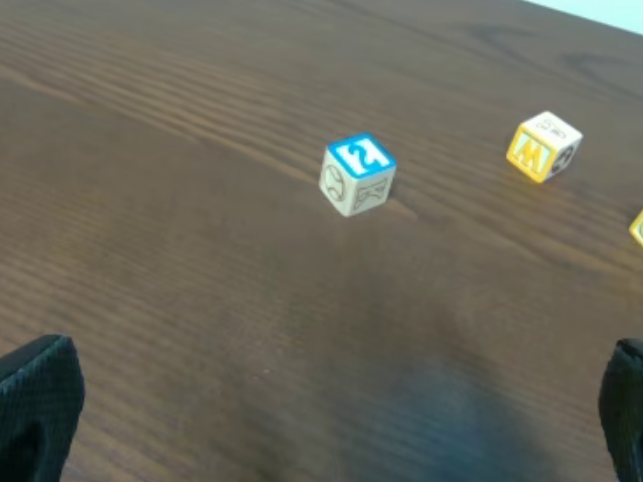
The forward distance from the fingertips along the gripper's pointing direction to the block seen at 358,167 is 20 cm.
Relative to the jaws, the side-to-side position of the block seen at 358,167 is 1 cm right.
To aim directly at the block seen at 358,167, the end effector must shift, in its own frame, down.
